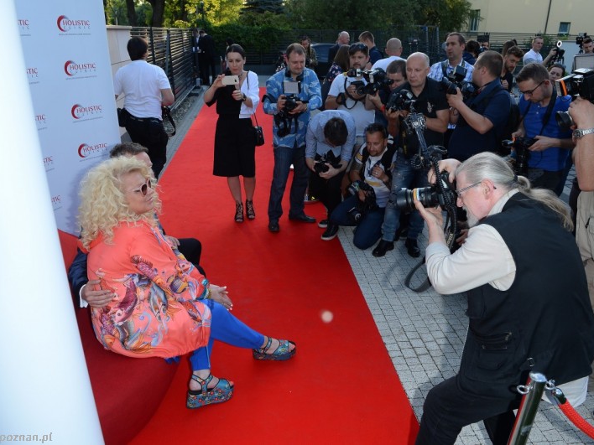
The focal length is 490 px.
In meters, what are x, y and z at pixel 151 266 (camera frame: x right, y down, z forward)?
(-0.77, 0.24, 2.62)

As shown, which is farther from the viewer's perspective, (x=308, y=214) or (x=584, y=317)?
(x=308, y=214)

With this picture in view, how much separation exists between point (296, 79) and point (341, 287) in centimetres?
219

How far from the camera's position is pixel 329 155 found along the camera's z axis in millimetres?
5104

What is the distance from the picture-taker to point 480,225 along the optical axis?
185 cm

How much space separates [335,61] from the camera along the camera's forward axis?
24.1 feet

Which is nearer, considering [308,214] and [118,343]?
[118,343]

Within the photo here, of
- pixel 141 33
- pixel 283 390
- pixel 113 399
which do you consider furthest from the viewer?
pixel 141 33

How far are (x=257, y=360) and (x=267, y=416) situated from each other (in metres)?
0.53

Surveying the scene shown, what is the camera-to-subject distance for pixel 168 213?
5.82 metres

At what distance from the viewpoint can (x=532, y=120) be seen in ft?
14.5

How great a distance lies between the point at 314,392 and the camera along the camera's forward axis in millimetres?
3100

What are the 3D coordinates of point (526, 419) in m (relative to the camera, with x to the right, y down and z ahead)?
(0.78, 0.67, 1.65)

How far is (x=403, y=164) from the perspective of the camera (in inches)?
176

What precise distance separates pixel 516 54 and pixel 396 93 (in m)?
4.41

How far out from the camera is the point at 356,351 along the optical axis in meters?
3.47

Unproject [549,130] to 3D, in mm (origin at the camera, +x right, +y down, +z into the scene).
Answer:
(2245, -819, 4302)

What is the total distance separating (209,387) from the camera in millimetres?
2977

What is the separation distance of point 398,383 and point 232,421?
42.4 inches

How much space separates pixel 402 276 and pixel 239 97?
238 centimetres

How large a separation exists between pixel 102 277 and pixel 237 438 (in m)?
1.17

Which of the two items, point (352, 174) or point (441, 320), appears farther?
point (352, 174)

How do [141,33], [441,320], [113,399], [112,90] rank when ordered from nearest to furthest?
[113,399] → [441,320] → [112,90] → [141,33]
